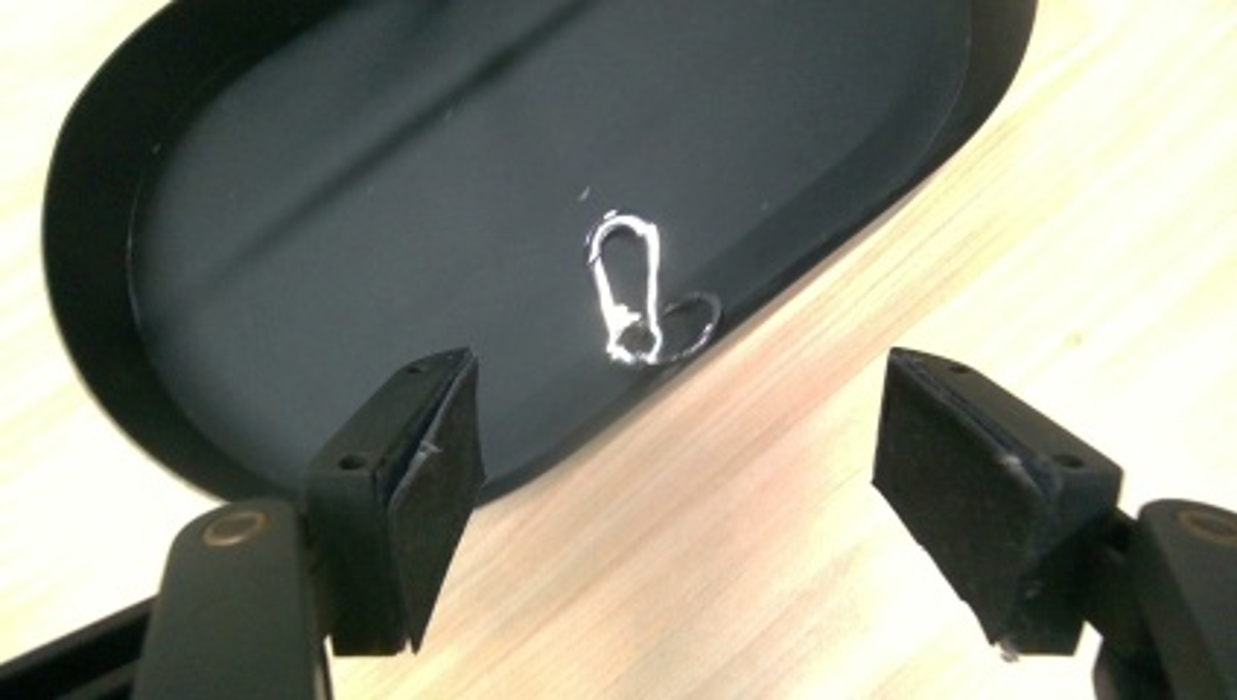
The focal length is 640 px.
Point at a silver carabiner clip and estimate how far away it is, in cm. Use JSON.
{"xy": [625, 319], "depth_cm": 19.8}
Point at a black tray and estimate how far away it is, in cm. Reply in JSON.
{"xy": [345, 167], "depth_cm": 19.1}
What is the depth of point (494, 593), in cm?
18.8
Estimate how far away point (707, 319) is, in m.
0.200
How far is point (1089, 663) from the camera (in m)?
0.210
